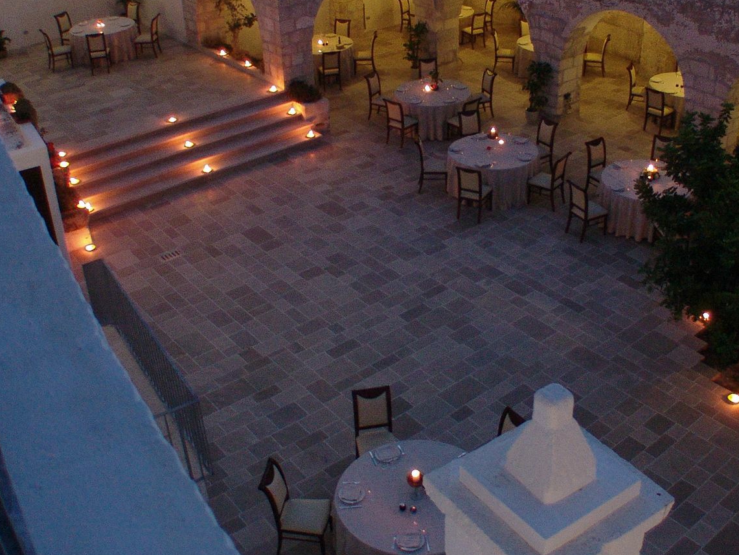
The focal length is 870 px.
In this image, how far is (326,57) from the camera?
53.1 ft

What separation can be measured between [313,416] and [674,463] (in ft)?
11.9

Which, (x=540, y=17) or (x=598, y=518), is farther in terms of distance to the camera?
(x=540, y=17)

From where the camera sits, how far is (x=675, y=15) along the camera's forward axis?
1276 centimetres

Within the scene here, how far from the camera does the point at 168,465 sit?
3.01 m

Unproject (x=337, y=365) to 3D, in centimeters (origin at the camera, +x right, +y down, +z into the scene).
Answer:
(-34, 96, 981)

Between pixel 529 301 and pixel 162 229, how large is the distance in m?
5.23

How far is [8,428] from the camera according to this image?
3.08m

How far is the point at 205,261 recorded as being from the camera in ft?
38.3

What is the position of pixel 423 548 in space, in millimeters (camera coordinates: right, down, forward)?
(435, 2117, 7042)

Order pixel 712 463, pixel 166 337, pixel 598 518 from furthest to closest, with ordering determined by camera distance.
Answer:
pixel 166 337, pixel 712 463, pixel 598 518

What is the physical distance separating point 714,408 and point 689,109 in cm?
583

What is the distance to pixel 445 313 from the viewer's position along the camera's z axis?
10526mm

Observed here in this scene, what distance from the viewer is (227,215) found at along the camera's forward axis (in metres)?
12.7

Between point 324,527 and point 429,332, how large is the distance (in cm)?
318

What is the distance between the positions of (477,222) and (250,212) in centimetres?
327

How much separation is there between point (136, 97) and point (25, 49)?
3.65 meters

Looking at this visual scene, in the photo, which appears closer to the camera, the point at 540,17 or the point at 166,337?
the point at 166,337

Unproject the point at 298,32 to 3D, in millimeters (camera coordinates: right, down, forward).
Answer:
(-1202, -4144, 14592)

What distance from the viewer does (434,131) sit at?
14.3 m

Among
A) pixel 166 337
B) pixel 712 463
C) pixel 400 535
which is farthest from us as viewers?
pixel 166 337

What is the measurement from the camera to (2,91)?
1111 centimetres
